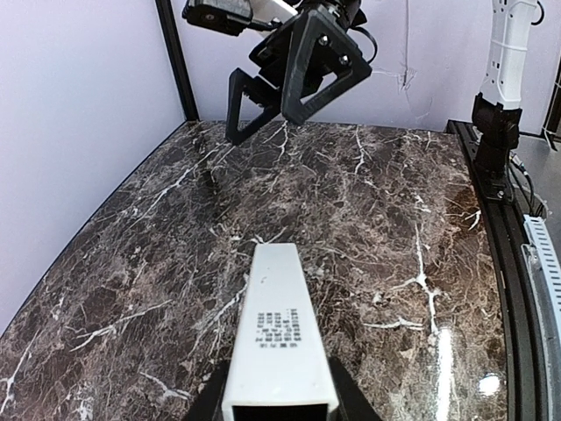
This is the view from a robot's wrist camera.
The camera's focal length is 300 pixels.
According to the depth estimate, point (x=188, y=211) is 50 centimetres from the camera.
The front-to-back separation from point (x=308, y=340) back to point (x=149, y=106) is 61 centimetres.
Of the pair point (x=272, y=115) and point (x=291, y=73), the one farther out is point (x=272, y=115).
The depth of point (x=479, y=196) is 44 centimetres.
